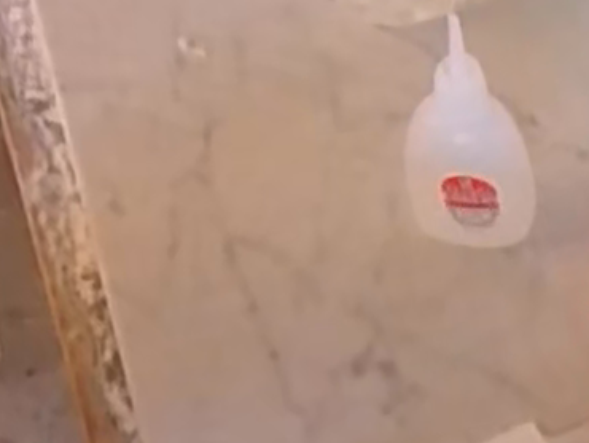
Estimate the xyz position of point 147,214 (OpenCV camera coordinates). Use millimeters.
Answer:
(-53, -3, 432)

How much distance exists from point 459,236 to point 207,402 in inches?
4.00

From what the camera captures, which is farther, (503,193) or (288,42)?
(288,42)

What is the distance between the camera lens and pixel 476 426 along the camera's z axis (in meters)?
0.350

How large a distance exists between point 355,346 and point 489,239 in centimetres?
5.9

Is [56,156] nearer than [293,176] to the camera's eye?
No

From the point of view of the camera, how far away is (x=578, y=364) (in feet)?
1.197

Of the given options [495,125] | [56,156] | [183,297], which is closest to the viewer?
[495,125]

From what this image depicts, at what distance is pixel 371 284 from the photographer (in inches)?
15.43

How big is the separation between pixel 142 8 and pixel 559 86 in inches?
7.25

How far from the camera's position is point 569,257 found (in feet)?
1.280

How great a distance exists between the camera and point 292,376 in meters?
0.379

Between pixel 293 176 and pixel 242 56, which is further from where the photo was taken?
pixel 242 56

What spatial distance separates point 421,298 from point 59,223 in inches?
5.93

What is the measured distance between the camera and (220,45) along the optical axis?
0.482 meters

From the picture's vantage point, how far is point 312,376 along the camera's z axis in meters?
0.378

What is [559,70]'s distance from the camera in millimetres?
444

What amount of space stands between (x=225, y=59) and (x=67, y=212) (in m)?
0.089

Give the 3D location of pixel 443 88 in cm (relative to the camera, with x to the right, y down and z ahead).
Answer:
(4.6, -4.1, 35.0)

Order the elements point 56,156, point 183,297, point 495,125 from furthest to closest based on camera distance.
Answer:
point 56,156
point 183,297
point 495,125

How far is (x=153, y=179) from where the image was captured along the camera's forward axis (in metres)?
0.441

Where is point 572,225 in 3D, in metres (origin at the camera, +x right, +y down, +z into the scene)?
(0.099, 0.001, 0.399)

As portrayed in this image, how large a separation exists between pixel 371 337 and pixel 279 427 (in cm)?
4.4
